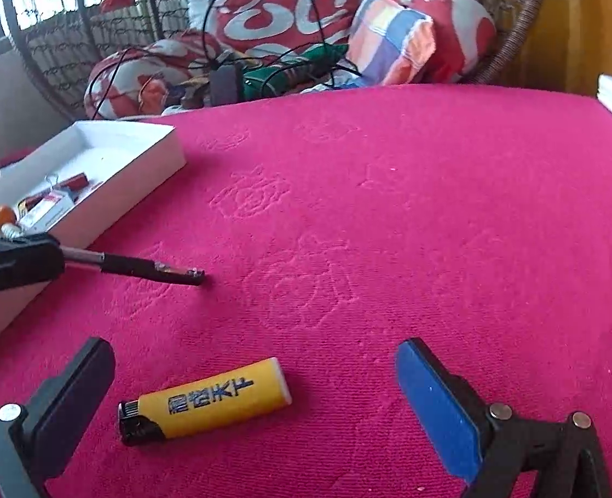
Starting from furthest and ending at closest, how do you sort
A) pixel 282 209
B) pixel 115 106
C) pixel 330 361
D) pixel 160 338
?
pixel 115 106, pixel 282 209, pixel 160 338, pixel 330 361

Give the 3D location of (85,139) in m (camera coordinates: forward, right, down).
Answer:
(0.387, -0.309, -0.156)

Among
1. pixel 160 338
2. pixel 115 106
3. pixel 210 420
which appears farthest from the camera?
pixel 115 106

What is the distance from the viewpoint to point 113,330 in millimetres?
173

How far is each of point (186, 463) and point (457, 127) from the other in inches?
12.52

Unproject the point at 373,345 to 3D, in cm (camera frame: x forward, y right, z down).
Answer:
(14.9, 3.2, 4.4)

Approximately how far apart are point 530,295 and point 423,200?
0.10 meters

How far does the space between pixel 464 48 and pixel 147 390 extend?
17.40 inches

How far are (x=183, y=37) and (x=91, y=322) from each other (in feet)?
2.32

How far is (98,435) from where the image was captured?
0.413 feet

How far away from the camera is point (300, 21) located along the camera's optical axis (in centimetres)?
64.5

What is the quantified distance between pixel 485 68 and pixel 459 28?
2.56 inches

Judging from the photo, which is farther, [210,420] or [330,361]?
[330,361]

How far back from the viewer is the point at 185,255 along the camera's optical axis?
21.1 cm

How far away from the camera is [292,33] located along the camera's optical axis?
25.67 inches

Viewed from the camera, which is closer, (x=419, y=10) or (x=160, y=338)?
(x=160, y=338)

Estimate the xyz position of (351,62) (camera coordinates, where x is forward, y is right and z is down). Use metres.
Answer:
(0.521, 0.089, -0.321)

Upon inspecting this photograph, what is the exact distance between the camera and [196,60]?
579 mm

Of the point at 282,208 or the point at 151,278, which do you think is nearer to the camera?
the point at 151,278

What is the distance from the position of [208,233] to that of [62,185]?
0.20 meters

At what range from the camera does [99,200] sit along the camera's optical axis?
226 mm

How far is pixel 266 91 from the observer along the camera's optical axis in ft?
1.49

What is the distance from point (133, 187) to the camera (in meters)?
0.25
